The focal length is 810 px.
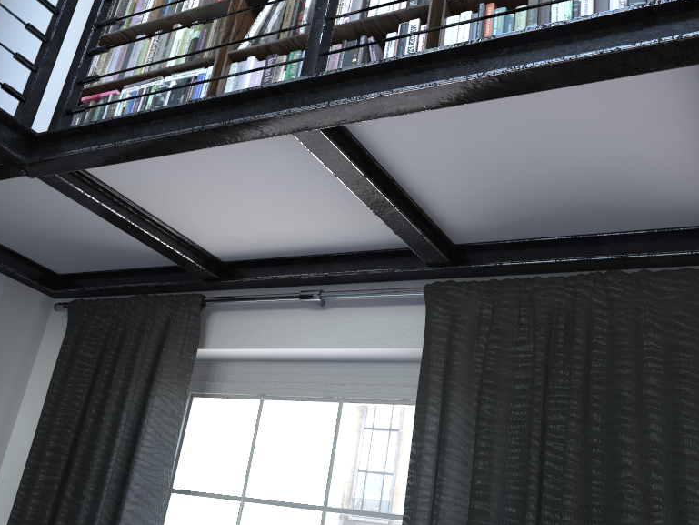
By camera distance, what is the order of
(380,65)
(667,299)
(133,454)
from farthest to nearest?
1. (133,454)
2. (667,299)
3. (380,65)

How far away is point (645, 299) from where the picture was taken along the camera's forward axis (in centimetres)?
208

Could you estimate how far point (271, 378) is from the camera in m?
2.84

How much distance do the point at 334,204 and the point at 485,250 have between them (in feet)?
1.57

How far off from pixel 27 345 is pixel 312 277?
1.36 metres

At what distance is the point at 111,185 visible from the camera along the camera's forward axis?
2.41 m

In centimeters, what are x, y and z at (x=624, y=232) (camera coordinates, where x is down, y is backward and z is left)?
(-8, -219, -74)

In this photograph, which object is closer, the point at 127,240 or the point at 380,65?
the point at 380,65

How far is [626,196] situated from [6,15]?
2.58 m

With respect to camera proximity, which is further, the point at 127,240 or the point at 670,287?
the point at 127,240

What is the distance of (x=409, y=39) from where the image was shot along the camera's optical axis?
261cm

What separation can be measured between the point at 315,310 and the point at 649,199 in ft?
3.73

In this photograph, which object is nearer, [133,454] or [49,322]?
[133,454]

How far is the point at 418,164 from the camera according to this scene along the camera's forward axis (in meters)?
2.02

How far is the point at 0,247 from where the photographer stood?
10.2ft

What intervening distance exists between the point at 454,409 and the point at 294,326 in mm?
724

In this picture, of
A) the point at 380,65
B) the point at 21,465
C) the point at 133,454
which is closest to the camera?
the point at 380,65

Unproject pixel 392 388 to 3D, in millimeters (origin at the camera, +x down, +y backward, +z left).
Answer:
(396, -2575, -134)

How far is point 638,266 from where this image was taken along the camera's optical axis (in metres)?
2.20

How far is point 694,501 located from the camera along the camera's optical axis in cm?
182

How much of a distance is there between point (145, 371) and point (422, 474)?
1097 mm

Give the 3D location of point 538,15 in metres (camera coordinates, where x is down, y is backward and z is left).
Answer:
(-0.74, -2.40, -0.57)

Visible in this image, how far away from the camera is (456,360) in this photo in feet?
7.35
